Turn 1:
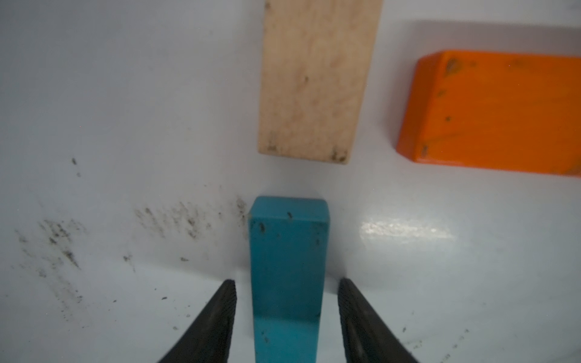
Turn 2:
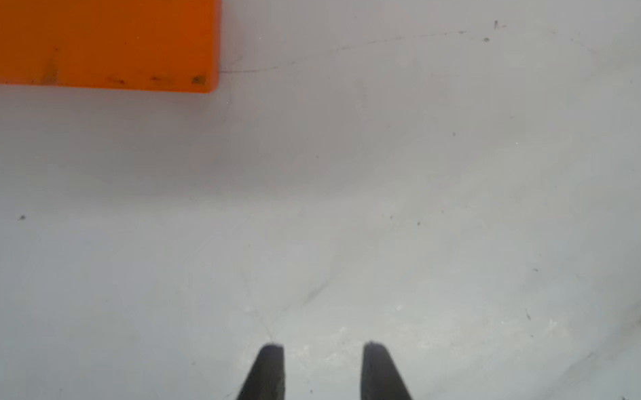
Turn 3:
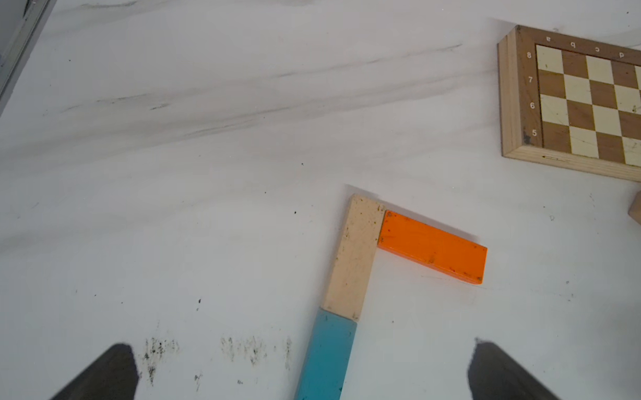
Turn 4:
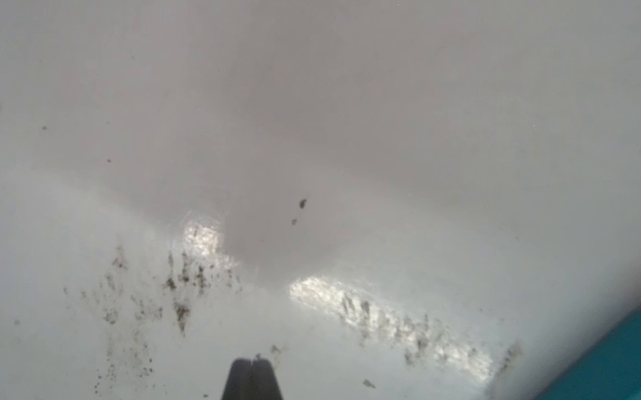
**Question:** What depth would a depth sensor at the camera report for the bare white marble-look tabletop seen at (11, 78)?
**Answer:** Roughly 0.087 m.

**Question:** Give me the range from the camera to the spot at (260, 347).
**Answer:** Its depth is about 0.122 m.

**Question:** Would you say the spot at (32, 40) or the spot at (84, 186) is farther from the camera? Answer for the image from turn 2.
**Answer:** It's the spot at (84, 186).

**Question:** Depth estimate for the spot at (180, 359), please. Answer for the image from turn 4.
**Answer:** The spot at (180, 359) sits about 0.124 m away.

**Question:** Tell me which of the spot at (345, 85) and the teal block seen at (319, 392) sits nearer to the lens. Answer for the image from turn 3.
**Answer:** The teal block seen at (319, 392) sits closer.

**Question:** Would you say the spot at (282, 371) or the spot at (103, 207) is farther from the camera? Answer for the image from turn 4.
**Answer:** The spot at (282, 371) sits farther back.

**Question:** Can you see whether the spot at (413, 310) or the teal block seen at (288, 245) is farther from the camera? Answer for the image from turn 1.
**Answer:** The spot at (413, 310), by depth.

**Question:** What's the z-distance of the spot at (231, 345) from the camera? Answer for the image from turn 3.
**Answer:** Close to 0.268 m.

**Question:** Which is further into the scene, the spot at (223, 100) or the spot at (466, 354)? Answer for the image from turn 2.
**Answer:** The spot at (466, 354) is further.

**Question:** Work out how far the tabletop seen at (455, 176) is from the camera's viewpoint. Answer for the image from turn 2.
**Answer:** The tabletop seen at (455, 176) sits about 0.150 m away.

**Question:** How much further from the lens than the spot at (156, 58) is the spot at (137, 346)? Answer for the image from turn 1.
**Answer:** The spot at (137, 346) sits 0.056 m further back.

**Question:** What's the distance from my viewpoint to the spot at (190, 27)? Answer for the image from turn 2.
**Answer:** About 0.122 m.

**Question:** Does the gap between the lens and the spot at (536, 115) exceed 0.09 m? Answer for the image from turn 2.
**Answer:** yes

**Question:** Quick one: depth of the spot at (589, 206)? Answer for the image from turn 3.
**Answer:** Around 0.339 m.

